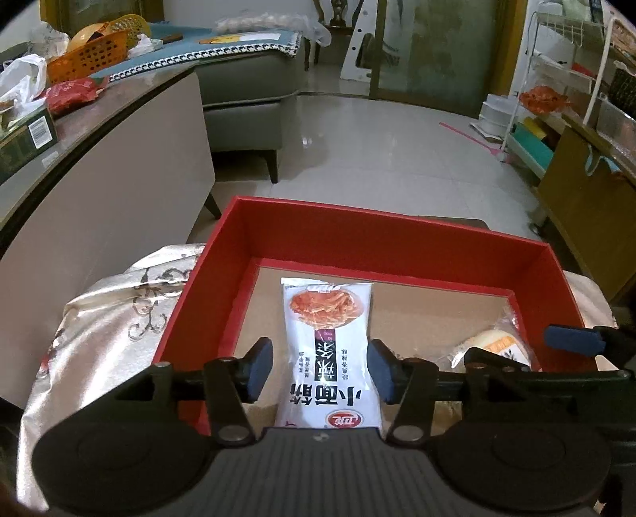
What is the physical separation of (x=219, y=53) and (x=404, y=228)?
596 millimetres

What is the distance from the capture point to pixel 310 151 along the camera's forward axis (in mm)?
971

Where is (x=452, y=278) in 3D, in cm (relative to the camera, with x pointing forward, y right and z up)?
(25.8, 12.4, -0.2)

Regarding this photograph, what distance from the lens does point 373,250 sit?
0.246 m

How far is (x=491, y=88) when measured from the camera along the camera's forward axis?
49.79 inches

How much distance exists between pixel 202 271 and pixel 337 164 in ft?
2.763

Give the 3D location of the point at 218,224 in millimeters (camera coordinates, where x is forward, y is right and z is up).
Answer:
(202, -73, 38)

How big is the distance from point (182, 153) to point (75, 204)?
28.1cm

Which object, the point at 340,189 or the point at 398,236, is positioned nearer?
the point at 398,236

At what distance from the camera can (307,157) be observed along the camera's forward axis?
94.0 centimetres

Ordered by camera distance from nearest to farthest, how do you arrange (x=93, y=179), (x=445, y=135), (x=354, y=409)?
(x=354, y=409), (x=93, y=179), (x=445, y=135)

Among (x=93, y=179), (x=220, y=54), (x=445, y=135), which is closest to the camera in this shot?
(x=93, y=179)

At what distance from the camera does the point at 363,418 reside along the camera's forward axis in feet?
0.512

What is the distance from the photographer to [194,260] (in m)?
0.254

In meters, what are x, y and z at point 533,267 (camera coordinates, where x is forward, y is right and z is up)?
(0.229, 0.203, 0.009)

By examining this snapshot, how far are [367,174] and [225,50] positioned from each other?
57.0 cm

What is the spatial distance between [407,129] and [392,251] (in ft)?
3.866

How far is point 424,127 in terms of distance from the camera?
3.974 feet

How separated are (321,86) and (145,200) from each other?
1663 millimetres

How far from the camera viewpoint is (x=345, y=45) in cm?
194.8

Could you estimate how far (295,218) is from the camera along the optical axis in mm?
232

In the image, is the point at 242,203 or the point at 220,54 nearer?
the point at 242,203
